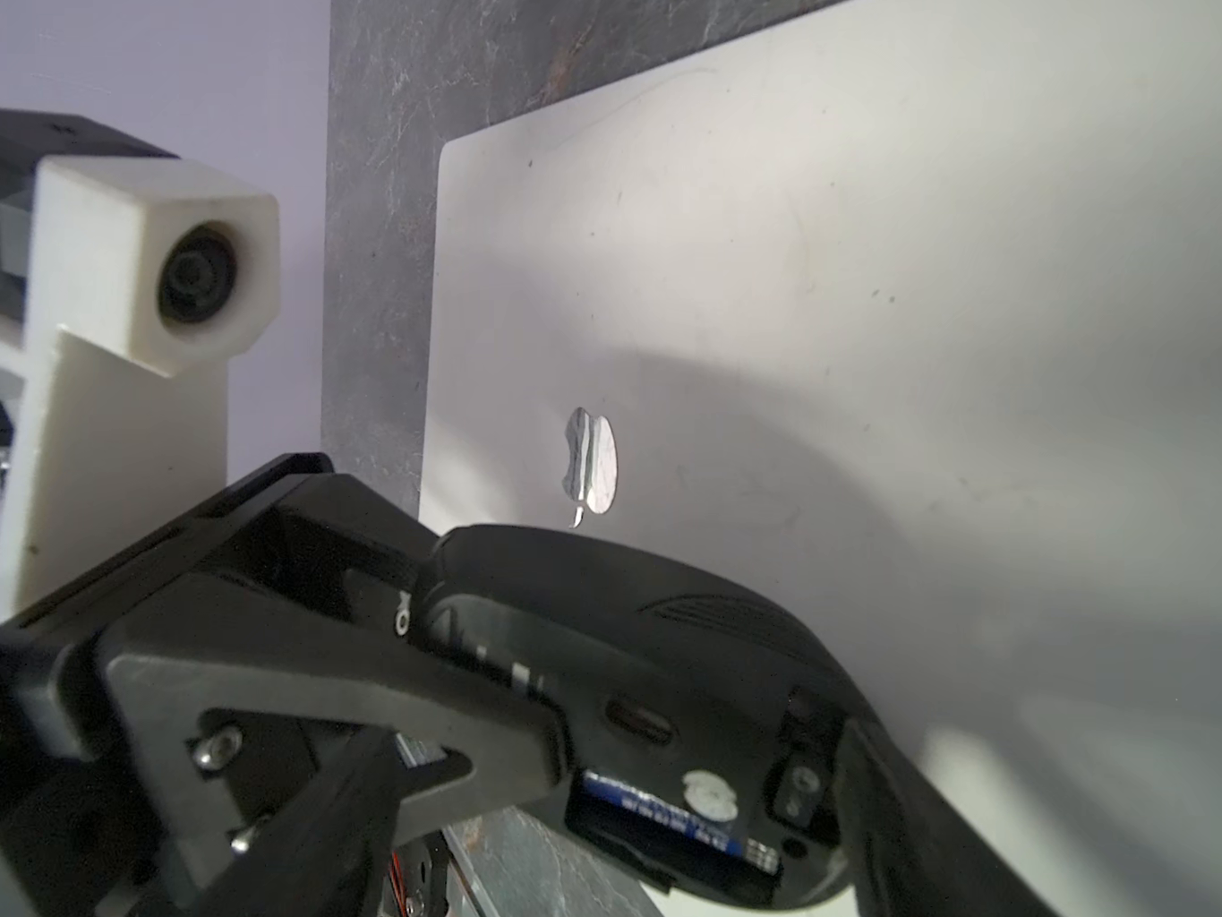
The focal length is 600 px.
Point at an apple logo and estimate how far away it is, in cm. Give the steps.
Pixel: (592, 466)
Opposite edges: (588, 512), (593, 414)
Size in pixels = √((593 − 588)² + (512 − 414)²) = 98 px
Actual size ≈ 2.9 cm
Distance = focal length × actual size / size in pixels = 600 × 2.9 / 98 = 17.8 cm
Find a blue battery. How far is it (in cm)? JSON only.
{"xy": [656, 810], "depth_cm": 10.8}
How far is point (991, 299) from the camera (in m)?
0.096
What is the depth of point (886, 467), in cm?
11.0
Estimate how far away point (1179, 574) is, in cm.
8.4
